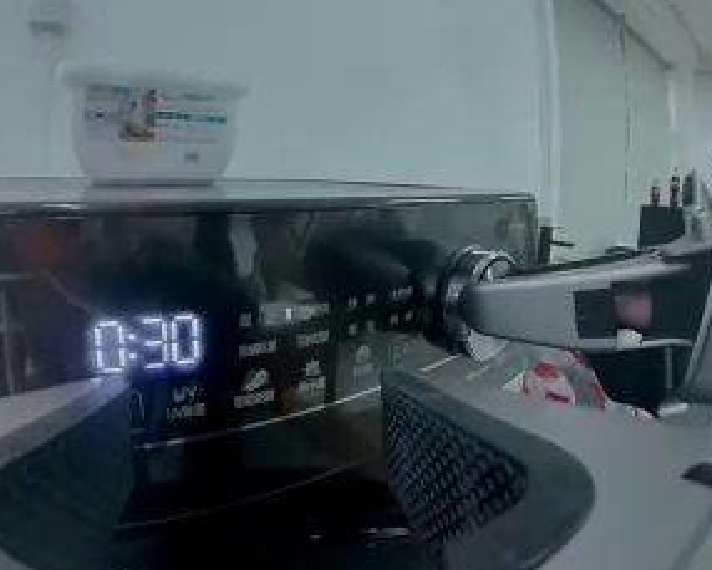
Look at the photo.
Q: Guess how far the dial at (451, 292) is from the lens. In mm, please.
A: It's 213 millimeters away.
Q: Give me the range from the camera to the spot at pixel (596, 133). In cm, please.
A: Around 225.9 centimeters.
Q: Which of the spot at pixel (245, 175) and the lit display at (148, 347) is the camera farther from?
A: The spot at pixel (245, 175).
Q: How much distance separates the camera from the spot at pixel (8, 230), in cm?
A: I'd estimate 8.7 centimeters.
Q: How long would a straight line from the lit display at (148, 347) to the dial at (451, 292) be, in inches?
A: roughly 6.1 inches
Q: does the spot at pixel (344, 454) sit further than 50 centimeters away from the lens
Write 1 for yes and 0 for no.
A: 0
